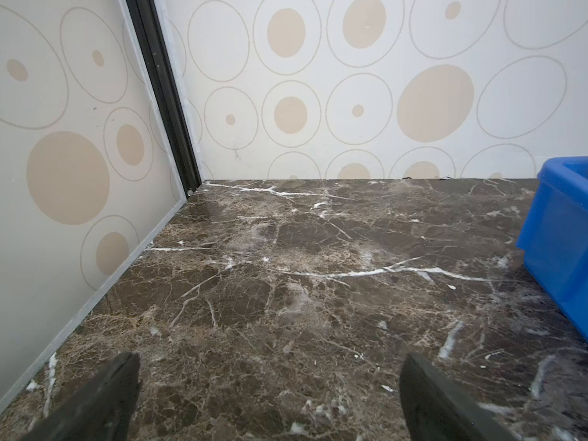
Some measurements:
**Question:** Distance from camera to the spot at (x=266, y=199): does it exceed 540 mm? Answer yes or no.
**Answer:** no

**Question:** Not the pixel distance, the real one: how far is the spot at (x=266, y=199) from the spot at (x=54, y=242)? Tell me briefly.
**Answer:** approx 277 mm

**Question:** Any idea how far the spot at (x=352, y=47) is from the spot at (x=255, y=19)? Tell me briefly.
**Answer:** Approximately 152 mm.

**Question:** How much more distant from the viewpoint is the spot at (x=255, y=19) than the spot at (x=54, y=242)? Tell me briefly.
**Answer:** The spot at (x=255, y=19) sits 119 mm further back.

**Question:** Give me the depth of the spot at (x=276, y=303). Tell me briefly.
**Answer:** Around 260 mm.

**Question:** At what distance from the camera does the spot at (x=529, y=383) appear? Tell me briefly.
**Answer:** 198 mm or so.

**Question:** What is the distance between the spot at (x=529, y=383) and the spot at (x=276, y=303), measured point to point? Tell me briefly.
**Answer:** My estimate is 191 mm.

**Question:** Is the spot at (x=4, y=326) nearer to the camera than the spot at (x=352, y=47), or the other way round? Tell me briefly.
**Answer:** Closer: the spot at (x=4, y=326)

